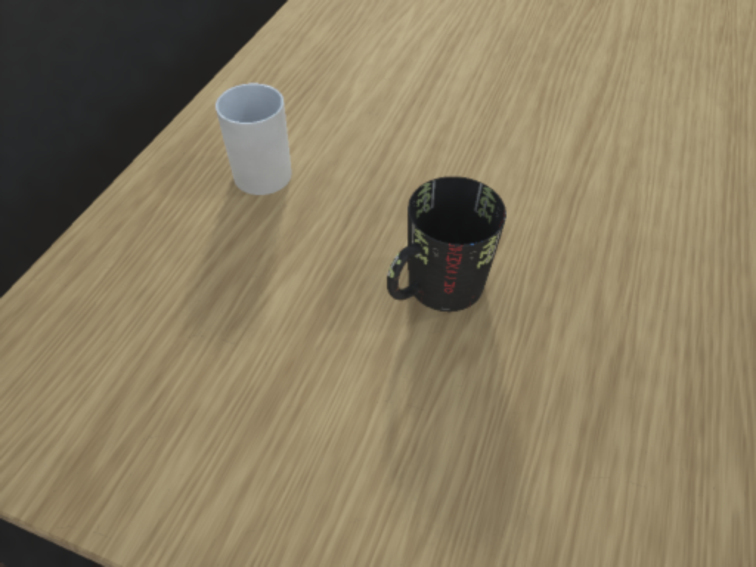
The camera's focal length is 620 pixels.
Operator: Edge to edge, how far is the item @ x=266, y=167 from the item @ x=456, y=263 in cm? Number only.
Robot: 16
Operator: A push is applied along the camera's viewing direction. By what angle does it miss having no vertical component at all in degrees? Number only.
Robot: 52
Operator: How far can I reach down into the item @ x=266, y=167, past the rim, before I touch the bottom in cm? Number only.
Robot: 9
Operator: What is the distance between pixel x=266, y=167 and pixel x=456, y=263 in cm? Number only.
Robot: 24
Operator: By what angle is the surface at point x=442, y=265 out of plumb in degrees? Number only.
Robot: 3
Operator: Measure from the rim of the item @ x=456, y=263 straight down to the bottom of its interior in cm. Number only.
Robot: 9
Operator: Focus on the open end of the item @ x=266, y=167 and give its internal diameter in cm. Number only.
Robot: 6
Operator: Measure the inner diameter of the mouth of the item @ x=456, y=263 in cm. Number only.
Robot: 8
